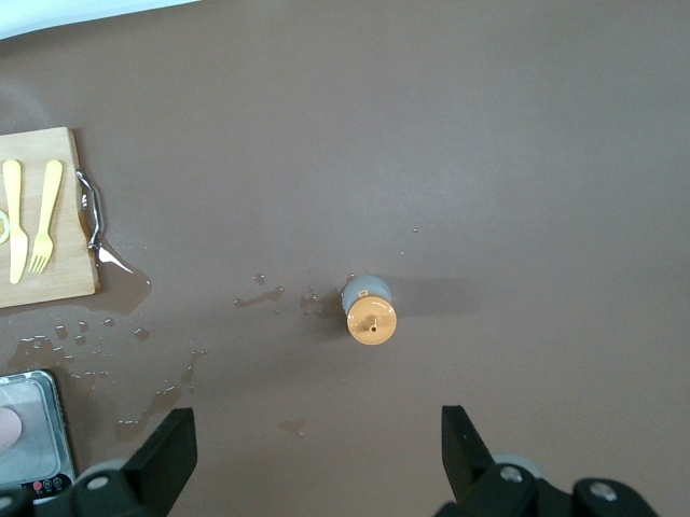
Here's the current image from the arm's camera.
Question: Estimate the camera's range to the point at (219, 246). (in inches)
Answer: 23.8 in.

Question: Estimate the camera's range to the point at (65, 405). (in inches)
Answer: 24.4 in.

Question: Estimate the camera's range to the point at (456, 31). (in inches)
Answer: 23.1 in.

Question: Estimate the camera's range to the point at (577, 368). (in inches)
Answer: 24.1 in.

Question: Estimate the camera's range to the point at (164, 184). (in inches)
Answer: 23.6 in.

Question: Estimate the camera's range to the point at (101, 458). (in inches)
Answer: 24.6 in.

